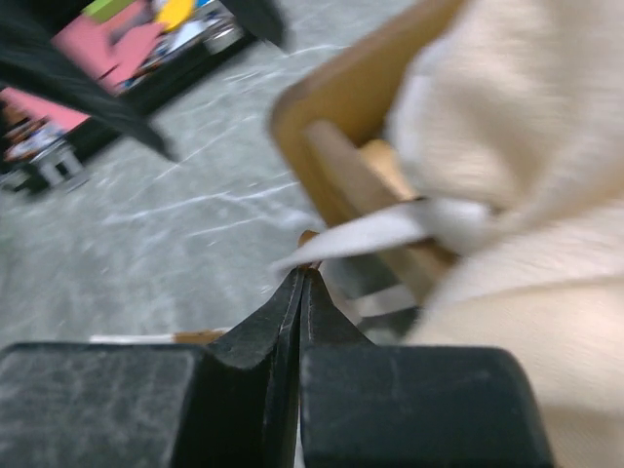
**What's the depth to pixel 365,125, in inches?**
5.9 inches.

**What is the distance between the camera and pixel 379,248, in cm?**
10.6 centimeters.

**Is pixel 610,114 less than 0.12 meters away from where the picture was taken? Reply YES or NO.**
YES.

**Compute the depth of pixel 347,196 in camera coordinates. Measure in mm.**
128 millimeters.

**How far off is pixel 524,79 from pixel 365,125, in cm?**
8.0 centimeters.

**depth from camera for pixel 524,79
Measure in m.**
0.074 meters.

